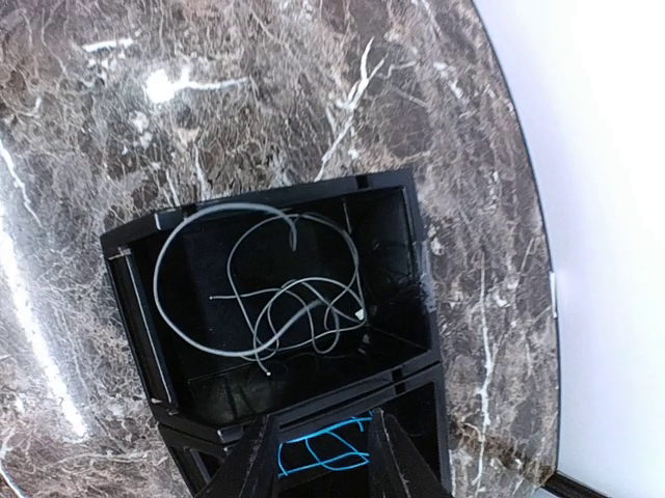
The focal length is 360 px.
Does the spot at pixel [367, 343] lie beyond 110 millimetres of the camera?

yes

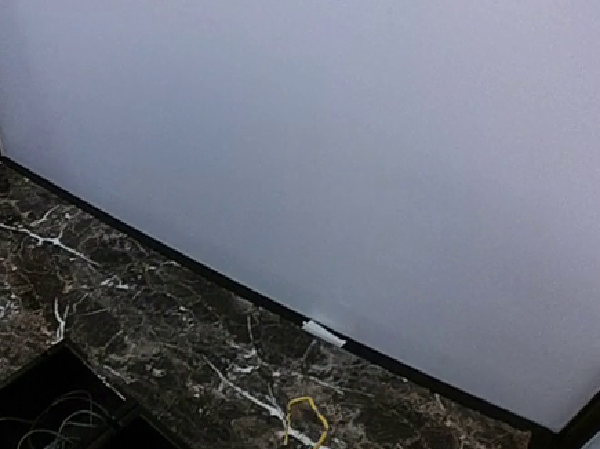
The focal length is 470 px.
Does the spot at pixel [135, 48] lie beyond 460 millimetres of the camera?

yes

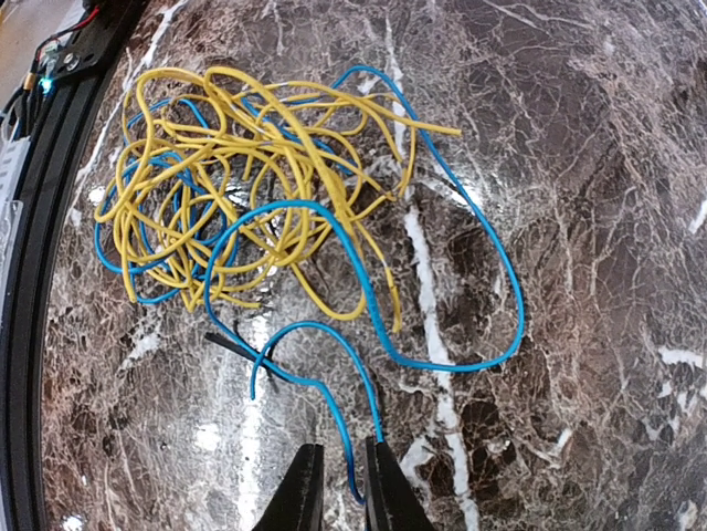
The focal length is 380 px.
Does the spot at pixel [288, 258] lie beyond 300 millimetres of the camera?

no

